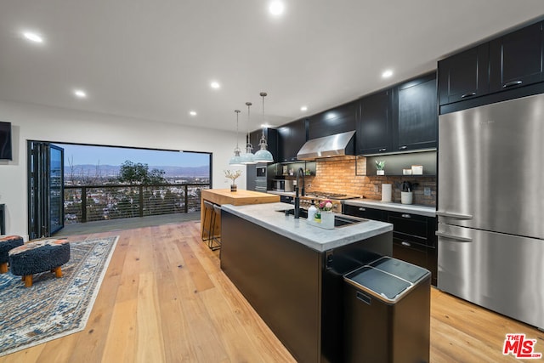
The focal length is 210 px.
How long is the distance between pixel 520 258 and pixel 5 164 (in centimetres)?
756

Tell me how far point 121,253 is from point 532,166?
5.14 metres

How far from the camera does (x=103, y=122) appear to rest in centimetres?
471

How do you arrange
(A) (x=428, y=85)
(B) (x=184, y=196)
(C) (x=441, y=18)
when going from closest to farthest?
1. (C) (x=441, y=18)
2. (A) (x=428, y=85)
3. (B) (x=184, y=196)

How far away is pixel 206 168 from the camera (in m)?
6.36

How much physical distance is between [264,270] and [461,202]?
2.16 meters

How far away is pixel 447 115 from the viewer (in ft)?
7.47

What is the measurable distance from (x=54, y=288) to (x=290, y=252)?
2789 mm

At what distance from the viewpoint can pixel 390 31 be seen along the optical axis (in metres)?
1.96

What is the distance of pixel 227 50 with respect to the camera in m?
2.29

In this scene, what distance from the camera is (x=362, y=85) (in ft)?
10.3

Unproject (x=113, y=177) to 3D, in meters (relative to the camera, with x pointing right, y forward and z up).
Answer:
(-4.28, 5.54, 0.11)

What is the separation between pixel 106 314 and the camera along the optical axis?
193cm

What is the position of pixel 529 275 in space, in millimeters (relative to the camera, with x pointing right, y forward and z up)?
(2229, 1781, -818)

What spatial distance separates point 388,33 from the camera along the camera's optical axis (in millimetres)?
1993

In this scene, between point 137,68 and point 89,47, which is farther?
point 137,68

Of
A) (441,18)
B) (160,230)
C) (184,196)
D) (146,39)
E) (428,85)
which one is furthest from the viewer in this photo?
(184,196)

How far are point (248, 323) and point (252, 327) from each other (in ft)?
0.21

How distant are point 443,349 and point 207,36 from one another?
11.1 ft

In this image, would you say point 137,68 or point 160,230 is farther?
point 160,230

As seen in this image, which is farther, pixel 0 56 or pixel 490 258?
pixel 0 56

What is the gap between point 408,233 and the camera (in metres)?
2.65

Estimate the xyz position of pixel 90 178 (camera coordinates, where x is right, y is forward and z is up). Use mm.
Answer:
(-4654, 5270, 65)
